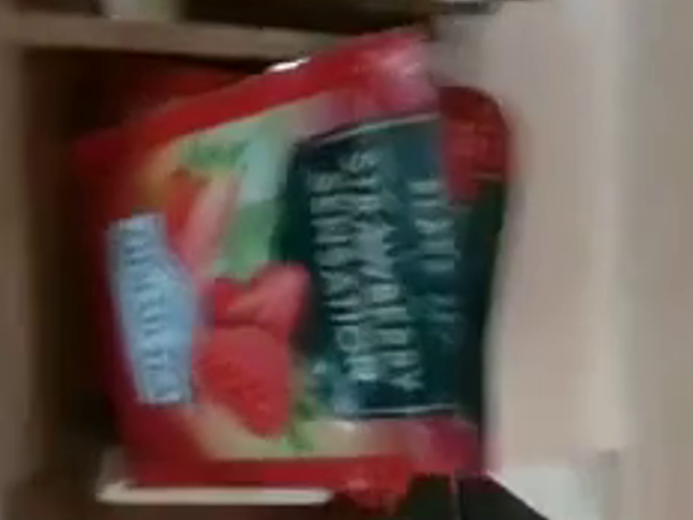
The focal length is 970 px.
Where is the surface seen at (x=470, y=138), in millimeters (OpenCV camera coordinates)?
(18, -17, 141)

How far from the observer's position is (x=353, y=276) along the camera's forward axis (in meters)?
0.143

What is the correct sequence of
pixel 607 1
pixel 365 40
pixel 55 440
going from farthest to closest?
pixel 607 1
pixel 55 440
pixel 365 40

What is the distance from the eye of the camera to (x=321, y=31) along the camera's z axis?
142 mm

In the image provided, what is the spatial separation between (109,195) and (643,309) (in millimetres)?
123

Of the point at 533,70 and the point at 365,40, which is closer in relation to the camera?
the point at 365,40

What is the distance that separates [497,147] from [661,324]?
0.308ft

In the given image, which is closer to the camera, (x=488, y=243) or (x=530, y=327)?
(x=488, y=243)

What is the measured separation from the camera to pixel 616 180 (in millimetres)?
210

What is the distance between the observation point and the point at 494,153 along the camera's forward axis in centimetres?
14.6

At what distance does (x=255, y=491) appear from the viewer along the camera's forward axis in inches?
6.19

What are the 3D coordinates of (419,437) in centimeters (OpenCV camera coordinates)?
(1.1, 2.7, 14.4)

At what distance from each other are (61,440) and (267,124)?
0.067 meters

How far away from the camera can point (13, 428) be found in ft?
0.520

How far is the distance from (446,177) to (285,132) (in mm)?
25

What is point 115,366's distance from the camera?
16.5cm

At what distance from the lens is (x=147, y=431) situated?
0.164 metres
